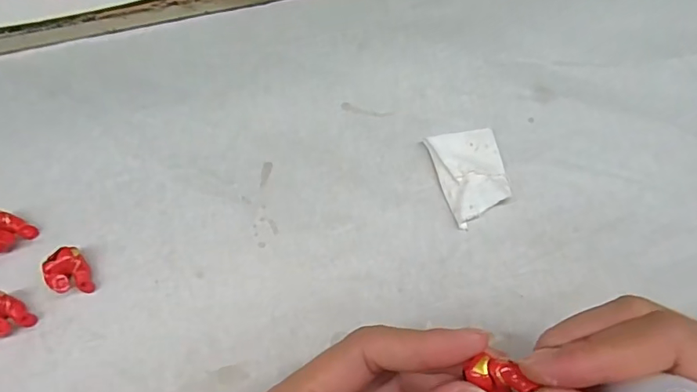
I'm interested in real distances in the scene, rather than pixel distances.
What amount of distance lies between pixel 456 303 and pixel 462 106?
11.3 cm

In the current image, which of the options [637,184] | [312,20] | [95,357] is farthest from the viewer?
[312,20]

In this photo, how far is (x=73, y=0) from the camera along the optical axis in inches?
10.56

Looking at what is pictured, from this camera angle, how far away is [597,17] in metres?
0.297

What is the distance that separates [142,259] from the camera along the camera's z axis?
0.233 m

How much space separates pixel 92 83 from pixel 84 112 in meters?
0.020

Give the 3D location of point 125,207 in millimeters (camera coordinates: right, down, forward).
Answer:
(-112, 6, 241)

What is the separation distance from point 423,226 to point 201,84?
0.486 feet

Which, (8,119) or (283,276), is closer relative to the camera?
(283,276)

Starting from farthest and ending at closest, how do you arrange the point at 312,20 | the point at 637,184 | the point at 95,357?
1. the point at 312,20
2. the point at 637,184
3. the point at 95,357

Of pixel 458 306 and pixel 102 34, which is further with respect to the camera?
pixel 102 34

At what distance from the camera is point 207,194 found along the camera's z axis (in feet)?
0.800

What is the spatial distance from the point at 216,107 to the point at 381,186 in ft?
0.335

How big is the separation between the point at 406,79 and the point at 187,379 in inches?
7.63

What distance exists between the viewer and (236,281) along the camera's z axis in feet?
0.760

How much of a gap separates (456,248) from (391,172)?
53 mm

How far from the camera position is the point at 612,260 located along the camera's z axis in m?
0.237

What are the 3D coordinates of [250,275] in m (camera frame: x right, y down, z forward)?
(-0.047, 0.039, 0.232)

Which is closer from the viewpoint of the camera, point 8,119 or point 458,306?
point 458,306

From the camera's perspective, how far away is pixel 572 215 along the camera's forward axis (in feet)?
0.816

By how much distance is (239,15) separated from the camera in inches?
11.44

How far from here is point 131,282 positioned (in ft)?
0.752

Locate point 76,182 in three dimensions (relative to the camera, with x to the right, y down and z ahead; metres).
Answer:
(-0.139, -0.007, 0.245)
